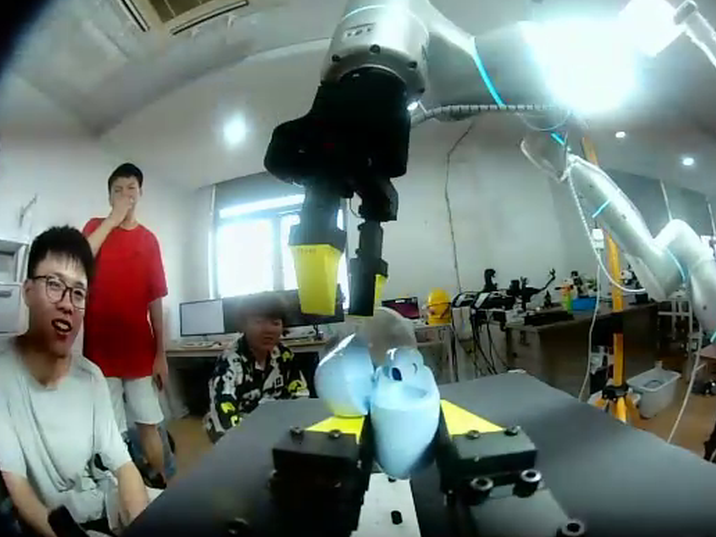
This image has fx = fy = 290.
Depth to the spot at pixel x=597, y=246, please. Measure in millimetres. 747mm
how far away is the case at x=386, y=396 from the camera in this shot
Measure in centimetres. 9.7cm
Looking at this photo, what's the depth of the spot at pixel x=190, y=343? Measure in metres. 2.348m
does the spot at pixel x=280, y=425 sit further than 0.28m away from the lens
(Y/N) Y
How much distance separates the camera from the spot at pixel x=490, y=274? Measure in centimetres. 195.9cm
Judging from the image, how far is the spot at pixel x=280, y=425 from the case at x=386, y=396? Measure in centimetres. 52.8cm
